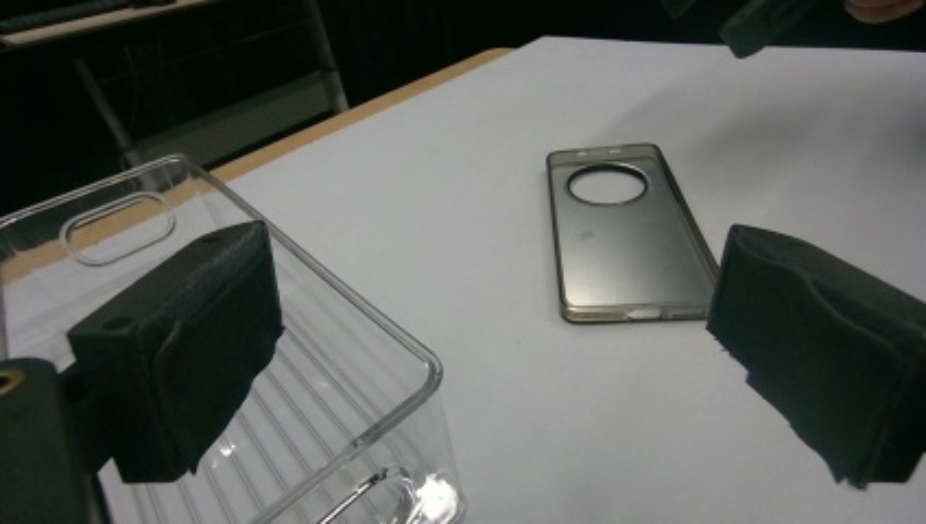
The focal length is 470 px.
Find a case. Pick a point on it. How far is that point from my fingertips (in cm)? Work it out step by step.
Where the fingertips would meet: at (505, 289), depth ~ 11.2 cm
Case: at (627, 239), depth ~ 27.8 cm
Ahead = object depth - fingertip depth = 27.8 - 11.2 = 16.6 cm
Right of the fingertips ~ 8.8 cm
Down from the fingertips ~ -2.0 cm
Distance = sqrt(ahead**2 + right**2 + down**2) = sqrt(16.6**2 + 8.8**2 + (-2.0)**2) = 18.9 cm
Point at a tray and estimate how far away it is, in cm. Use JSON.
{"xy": [328, 361], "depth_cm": 23.0}
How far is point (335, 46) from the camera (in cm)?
221.2
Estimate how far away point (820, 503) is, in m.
0.152
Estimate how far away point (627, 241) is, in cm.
27.7
